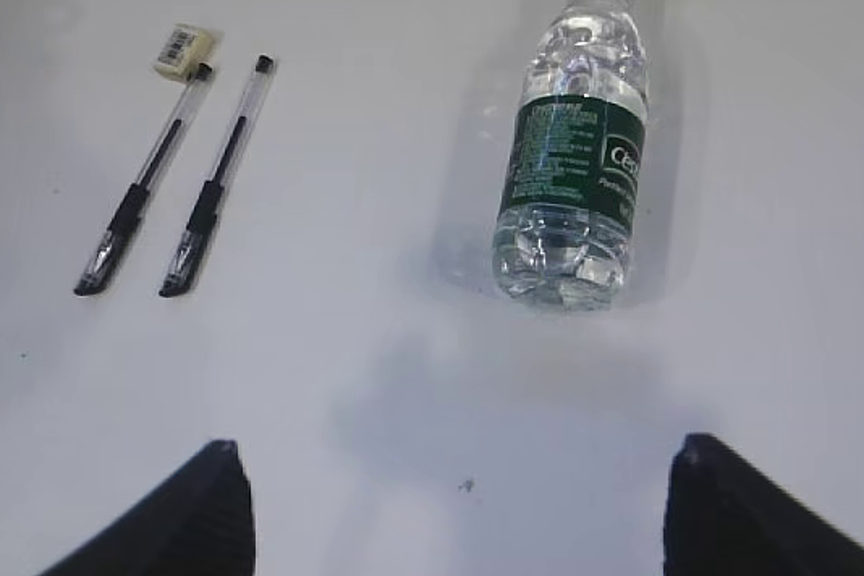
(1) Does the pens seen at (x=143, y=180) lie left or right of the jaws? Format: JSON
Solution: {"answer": "left"}
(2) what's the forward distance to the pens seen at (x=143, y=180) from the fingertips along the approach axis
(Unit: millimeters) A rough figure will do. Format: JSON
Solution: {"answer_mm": 342}
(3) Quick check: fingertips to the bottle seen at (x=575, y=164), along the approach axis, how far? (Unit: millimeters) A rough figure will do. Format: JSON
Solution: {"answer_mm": 229}
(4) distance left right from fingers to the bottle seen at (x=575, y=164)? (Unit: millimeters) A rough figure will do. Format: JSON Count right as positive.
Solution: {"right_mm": 56}
